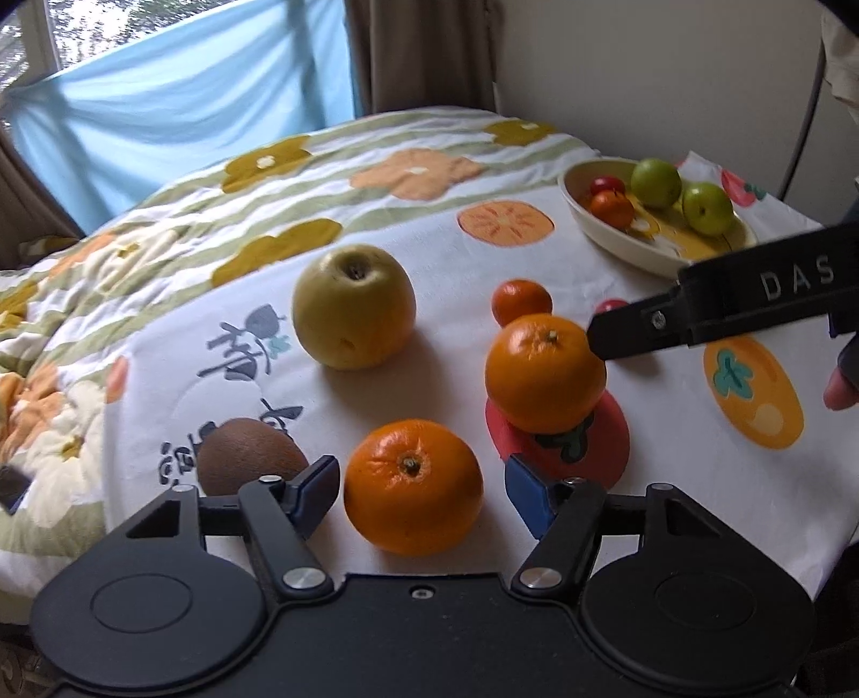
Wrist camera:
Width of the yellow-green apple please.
7.0 cm wide.
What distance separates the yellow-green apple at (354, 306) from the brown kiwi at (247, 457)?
About 9.1 cm apart.
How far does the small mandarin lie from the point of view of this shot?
22.8 cm, roughly.
